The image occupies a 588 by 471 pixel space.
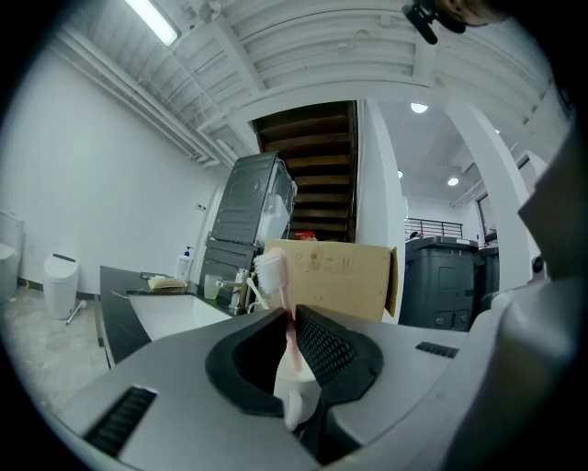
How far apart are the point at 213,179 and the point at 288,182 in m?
2.022

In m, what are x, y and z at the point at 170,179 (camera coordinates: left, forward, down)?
(1.958, 1.660, -0.884)

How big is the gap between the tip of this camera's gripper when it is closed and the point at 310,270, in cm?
42.2

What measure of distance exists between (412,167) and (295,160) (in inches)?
183.86

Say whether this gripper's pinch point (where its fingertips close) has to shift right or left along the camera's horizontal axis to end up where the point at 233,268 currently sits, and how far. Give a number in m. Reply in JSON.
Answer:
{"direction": "left", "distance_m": 0.439}

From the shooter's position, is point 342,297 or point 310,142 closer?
point 342,297

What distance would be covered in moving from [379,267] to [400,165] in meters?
5.261

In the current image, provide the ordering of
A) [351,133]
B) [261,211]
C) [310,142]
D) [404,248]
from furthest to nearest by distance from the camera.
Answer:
[310,142]
[351,133]
[261,211]
[404,248]

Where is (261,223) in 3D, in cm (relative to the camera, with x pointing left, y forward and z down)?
(24.0, 97.4, -9.2)

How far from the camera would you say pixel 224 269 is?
0.945 metres

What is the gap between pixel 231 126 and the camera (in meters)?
1.452

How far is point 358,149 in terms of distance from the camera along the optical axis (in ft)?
5.105

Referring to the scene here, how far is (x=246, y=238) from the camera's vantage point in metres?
0.950

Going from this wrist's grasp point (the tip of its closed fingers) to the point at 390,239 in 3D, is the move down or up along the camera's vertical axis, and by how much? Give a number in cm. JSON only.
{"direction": "up", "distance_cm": 3.4}

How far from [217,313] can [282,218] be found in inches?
34.99

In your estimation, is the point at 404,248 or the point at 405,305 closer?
the point at 404,248

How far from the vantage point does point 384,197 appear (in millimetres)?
710

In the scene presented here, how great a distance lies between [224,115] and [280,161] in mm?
1077

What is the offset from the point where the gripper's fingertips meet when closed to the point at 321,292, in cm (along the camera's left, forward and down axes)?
(-9.1, 38.5, 16.2)

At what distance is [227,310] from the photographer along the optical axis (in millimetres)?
477

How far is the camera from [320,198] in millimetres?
1998

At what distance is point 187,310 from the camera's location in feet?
1.301

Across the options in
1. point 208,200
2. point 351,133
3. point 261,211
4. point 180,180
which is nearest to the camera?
point 261,211

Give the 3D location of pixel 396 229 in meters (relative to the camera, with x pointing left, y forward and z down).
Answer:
(-0.523, 0.621, -0.033)

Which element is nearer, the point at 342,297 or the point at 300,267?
the point at 342,297

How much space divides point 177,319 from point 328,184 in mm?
1943

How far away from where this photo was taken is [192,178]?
202.6 cm
